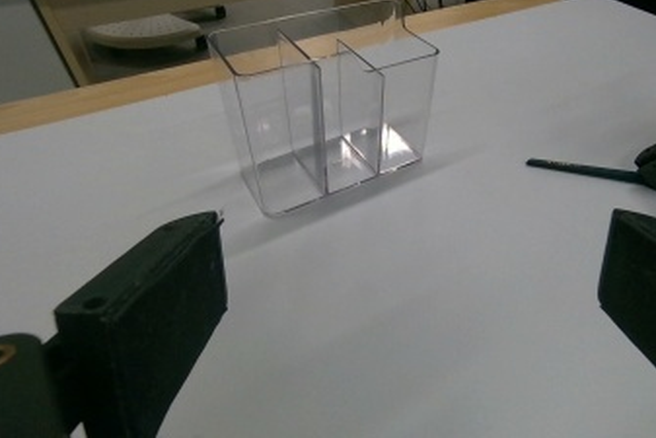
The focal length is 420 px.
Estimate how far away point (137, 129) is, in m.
0.344
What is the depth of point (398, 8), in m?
0.284
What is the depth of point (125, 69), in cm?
164.3
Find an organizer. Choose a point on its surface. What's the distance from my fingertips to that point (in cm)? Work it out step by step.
Where the fingertips would meet: at (404, 232), depth ≈ 11.4 cm
Organizer: at (329, 69), depth ≈ 22.7 cm
Ahead = object depth − fingertip depth = 22.7 − 11.4 = 11.3 cm
Right of the fingertips ≈ -3.0 cm
Down from the fingertips ≈ -8.0 cm
Distance = √(ahead² + right² + down²) = √(11.3² + (-3.0)² + (-8.0)²) = 14.2 cm
